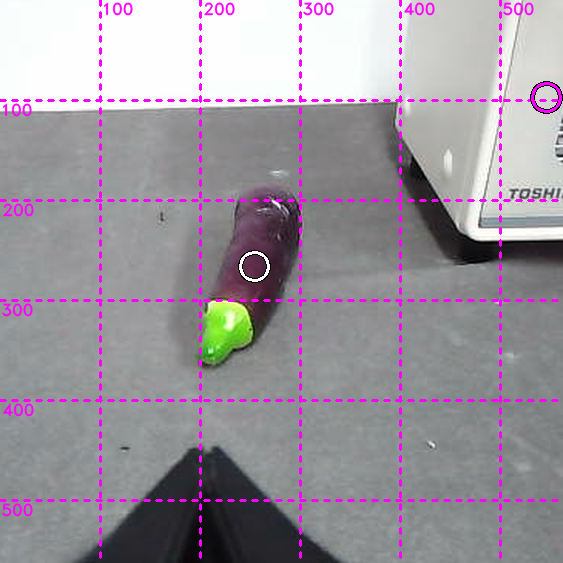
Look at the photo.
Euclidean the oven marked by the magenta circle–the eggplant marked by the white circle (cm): 17.3
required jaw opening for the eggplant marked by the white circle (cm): 3.8
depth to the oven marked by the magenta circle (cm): 36.4
